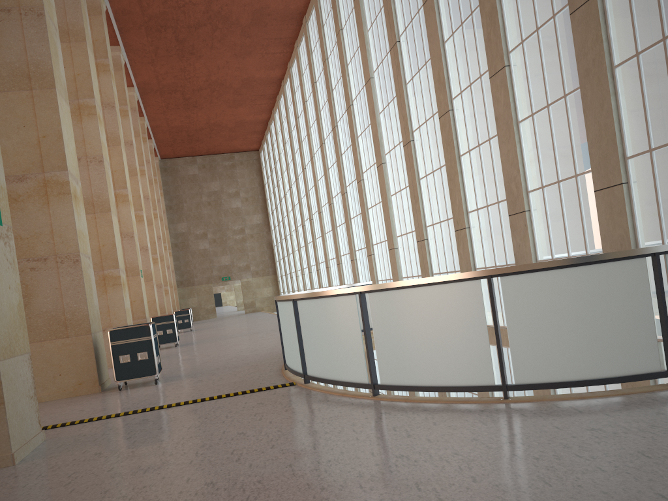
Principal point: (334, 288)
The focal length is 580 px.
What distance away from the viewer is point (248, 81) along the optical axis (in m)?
42.0

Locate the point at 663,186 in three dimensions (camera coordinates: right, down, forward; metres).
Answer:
(5.64, -1.75, 9.87)

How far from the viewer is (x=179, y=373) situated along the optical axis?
16065mm

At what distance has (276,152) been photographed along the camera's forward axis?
170ft

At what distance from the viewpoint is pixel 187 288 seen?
60.9 meters

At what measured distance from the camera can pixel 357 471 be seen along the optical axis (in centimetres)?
569

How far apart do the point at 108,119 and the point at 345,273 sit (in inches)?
570

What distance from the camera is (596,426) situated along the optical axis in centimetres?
603

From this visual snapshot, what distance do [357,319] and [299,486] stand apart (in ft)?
13.3

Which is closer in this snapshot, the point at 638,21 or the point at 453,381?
the point at 453,381

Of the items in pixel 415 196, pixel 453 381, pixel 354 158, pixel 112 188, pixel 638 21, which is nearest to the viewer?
pixel 453 381

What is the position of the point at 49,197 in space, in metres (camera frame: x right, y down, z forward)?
(-7.06, -2.24, 14.31)

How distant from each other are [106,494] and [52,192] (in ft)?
34.3

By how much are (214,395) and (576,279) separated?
284 inches

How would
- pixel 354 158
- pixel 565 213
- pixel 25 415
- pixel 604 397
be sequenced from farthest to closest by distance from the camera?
pixel 354 158, pixel 565 213, pixel 25 415, pixel 604 397

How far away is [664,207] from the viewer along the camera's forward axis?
9922 millimetres

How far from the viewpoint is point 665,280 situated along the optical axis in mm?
10119

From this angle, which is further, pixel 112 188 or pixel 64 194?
pixel 112 188

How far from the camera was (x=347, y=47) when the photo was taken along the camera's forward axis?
26.5 metres

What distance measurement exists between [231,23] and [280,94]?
12303 millimetres

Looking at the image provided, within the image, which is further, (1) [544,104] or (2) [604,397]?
(1) [544,104]

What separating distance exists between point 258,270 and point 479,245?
47534mm

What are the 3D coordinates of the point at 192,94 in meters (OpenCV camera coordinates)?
(-10.53, -14.47, 43.05)
